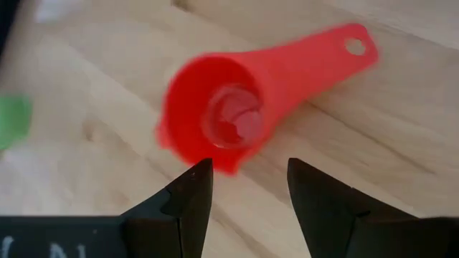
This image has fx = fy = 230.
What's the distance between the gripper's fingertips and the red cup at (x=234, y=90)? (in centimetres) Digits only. 8.5
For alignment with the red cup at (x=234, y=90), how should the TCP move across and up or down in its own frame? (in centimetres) 0.8 to the left, 2.4 up
